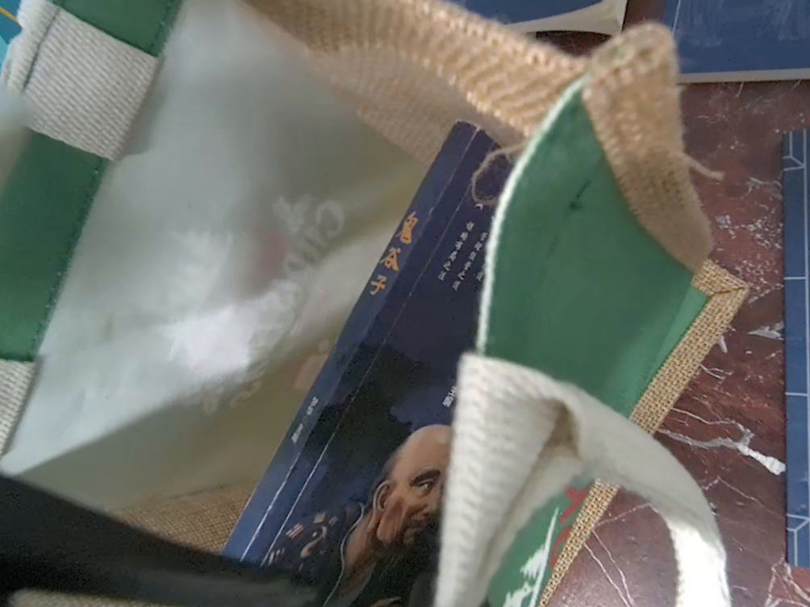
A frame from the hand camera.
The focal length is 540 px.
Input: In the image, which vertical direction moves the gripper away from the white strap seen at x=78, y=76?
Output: down
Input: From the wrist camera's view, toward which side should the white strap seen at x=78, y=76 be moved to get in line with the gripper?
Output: right
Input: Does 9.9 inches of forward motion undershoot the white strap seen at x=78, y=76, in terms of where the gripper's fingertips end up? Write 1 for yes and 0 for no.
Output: 0
